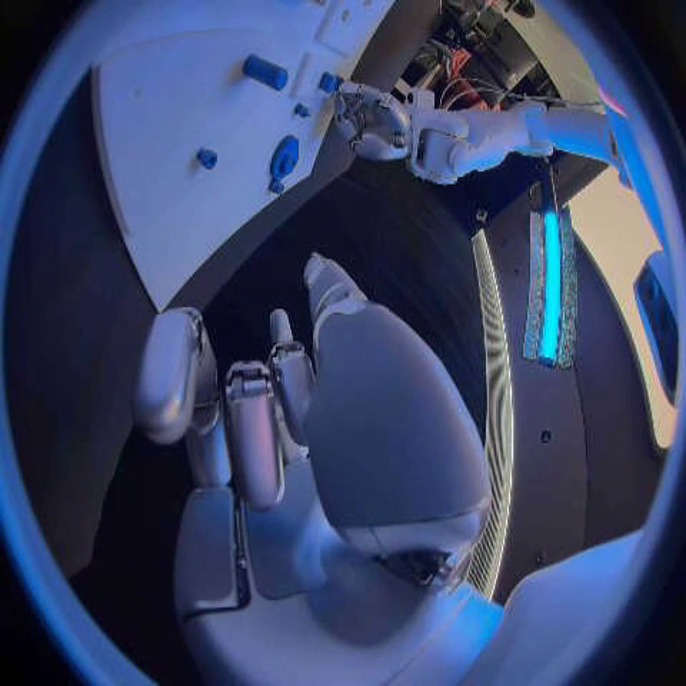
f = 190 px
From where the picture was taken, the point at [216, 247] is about 9.4 inches away.
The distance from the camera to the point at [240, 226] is 10.6 inches.
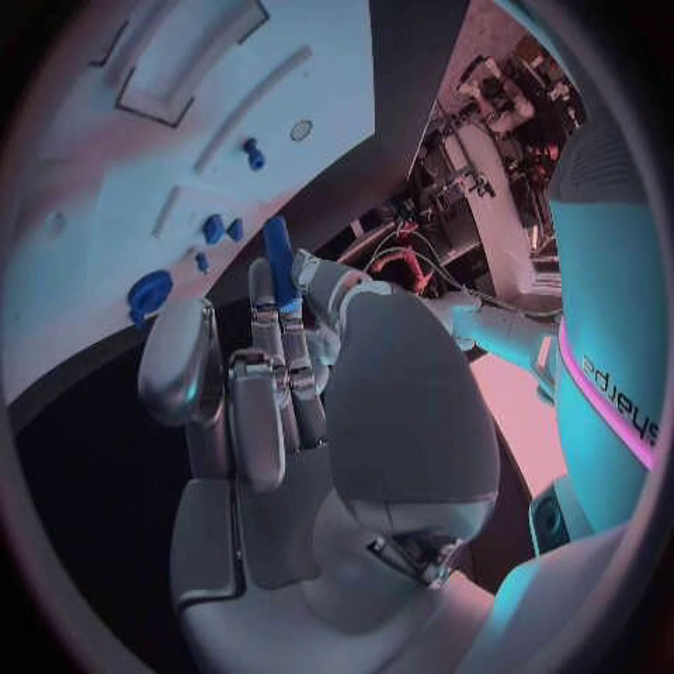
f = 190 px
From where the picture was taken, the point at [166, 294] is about 7.5 inches away.
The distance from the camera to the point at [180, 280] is 8.7 inches.
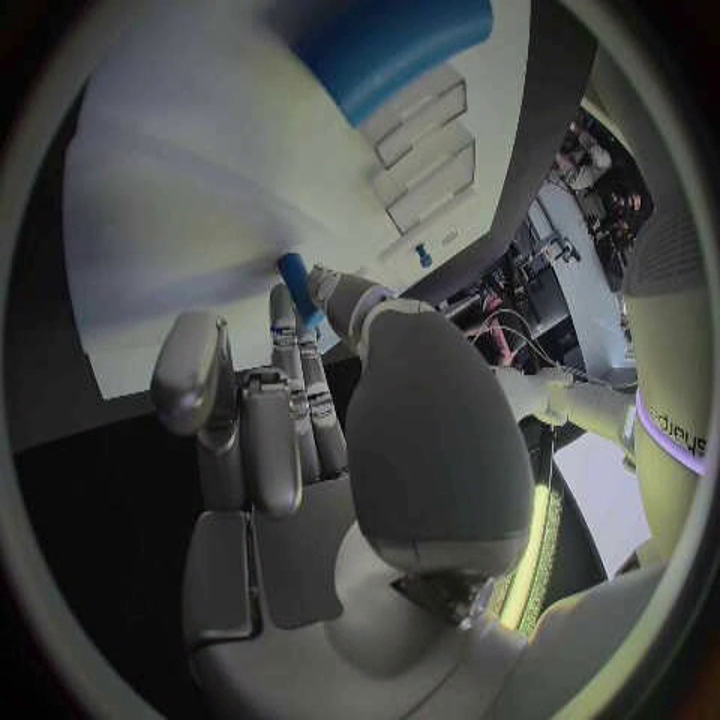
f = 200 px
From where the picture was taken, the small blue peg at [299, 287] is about 4.6 inches away.
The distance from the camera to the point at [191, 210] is 2.7 inches.
